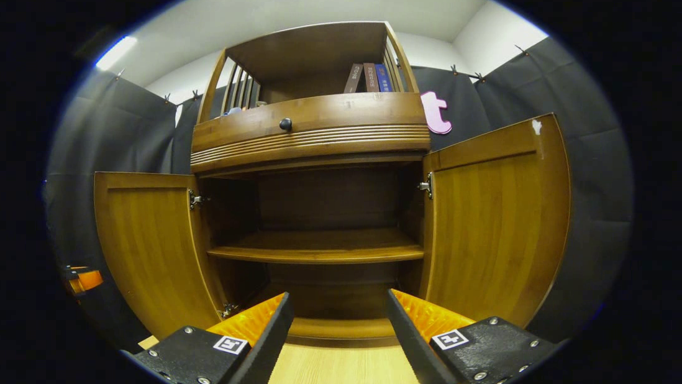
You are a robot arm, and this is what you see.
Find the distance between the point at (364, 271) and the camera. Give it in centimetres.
about 74.1 cm
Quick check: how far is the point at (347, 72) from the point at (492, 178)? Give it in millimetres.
about 864 mm
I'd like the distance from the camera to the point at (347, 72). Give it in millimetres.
about 773 mm
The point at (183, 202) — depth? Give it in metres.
about 0.359 m
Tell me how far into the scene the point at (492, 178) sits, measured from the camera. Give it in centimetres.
about 18.7 cm
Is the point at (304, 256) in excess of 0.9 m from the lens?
nope
